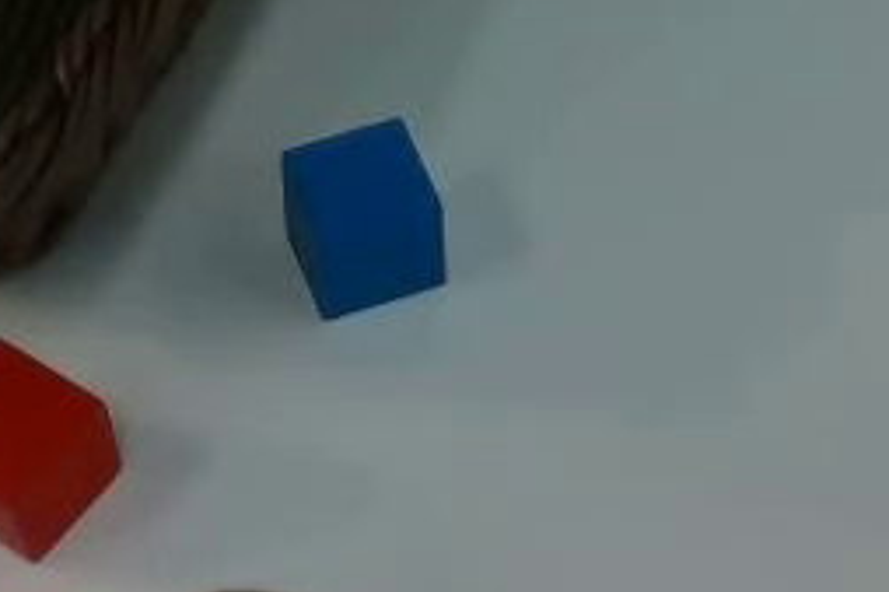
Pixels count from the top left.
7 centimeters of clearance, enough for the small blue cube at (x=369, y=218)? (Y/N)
Y.

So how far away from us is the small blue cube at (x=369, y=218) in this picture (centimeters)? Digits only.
46.2

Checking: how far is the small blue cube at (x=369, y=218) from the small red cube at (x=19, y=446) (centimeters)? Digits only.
8.9

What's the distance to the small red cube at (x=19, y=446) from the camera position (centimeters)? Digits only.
43.1

